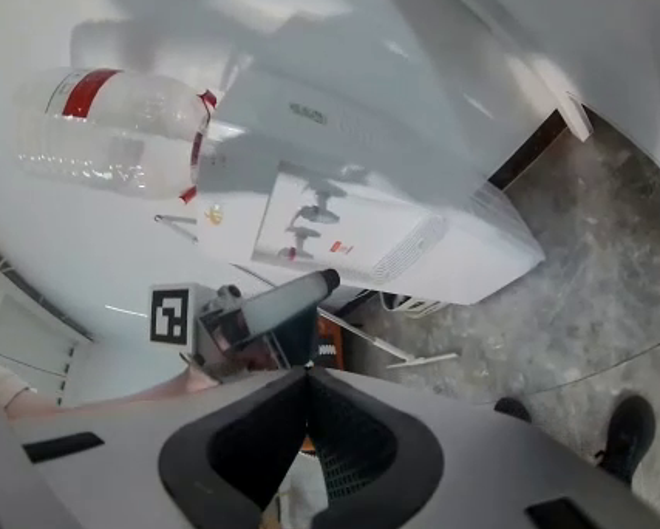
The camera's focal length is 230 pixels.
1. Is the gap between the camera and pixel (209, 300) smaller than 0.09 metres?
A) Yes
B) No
B) No
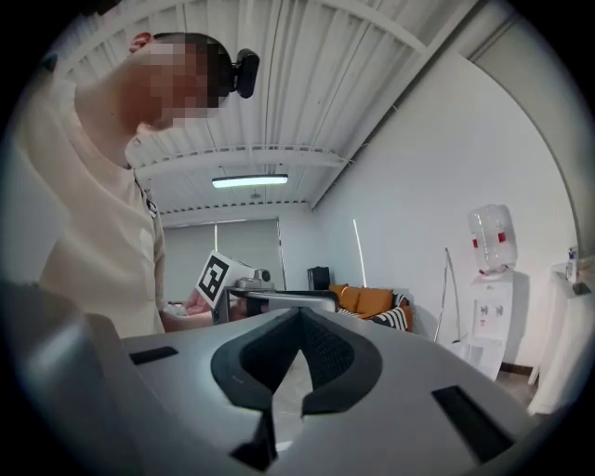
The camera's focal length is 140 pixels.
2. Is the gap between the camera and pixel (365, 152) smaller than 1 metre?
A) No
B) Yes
A) No
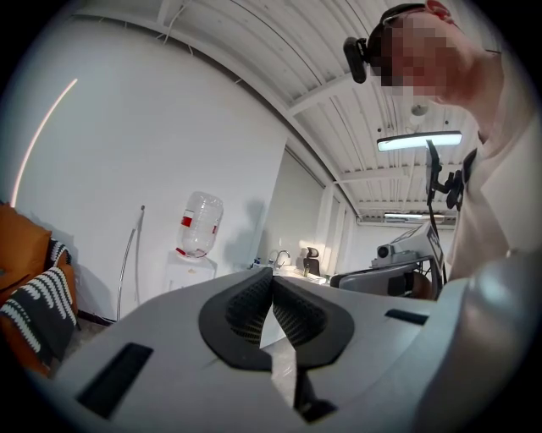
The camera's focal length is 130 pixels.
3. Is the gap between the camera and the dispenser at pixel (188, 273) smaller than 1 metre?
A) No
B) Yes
B) Yes
